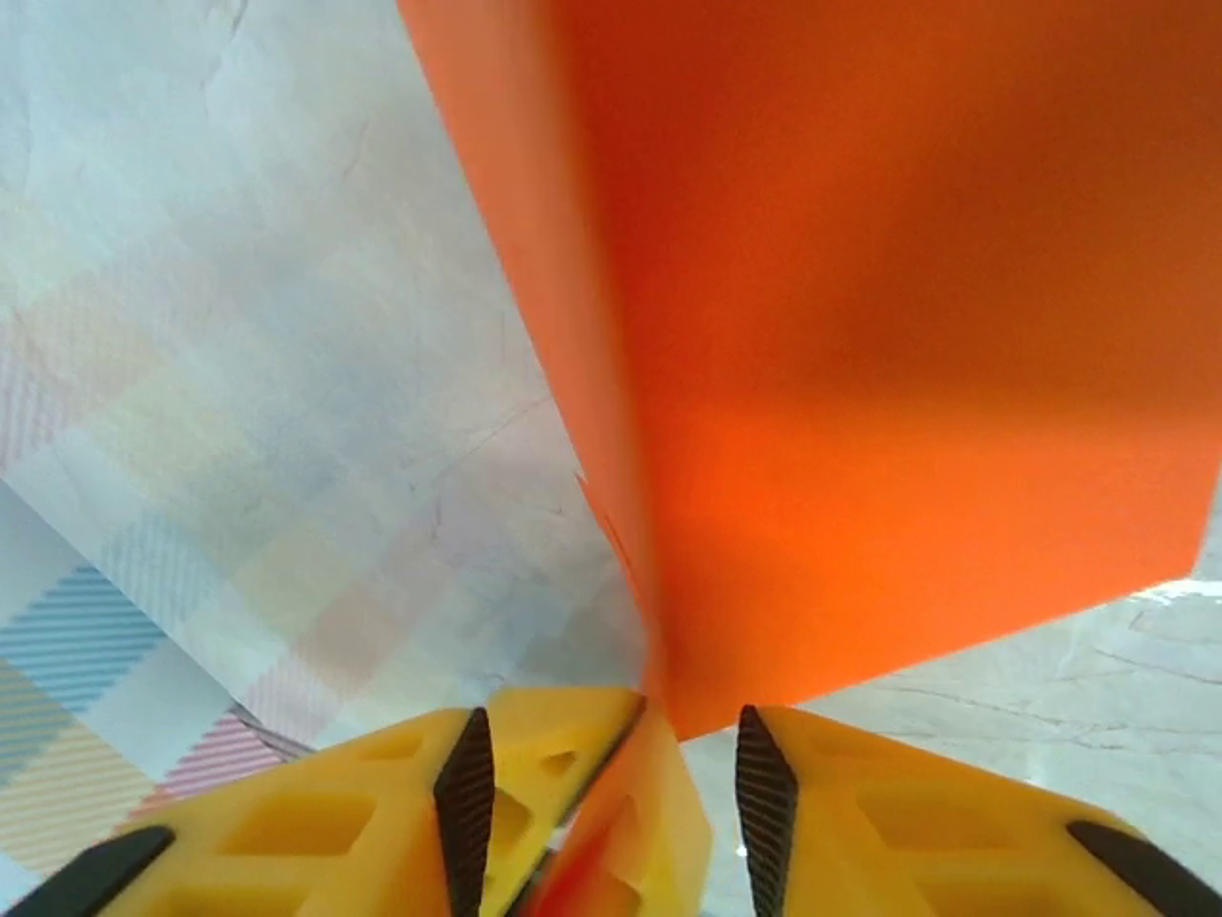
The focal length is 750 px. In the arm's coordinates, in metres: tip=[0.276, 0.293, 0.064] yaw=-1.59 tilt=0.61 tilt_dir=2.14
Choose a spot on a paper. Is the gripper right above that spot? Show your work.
Paper: at (896, 383)
Where the gripper would land: (768, 481)
Gap right in the image ≈ 0.014 m
Gap up in the image ≈ 0.025 m
Image right, in the arm's axes = (cos(yaw), sin(yaw)) = (cos(-1.59), sin(-1.59)) = (-0.019, -1.000)
Image up, in the arm's axes = (-sin(yaw), cos(yaw)) = (1.000, -0.019)
Move = gap right × image right + gap up × image up = 0.014 × (-0.019, -1.000) + 0.025 × (1.000, -0.019) = (0.025, -0.014) m
Target = tip + move = (0.276, 0.293) + (0.025, -0.014) = (0.301, 0.279) m
Length of the move = √(0.025² + (-0.014)²) = 0.029 m
Lined up (within 0.02 m)? 0.029 ≥ 0.02, so no
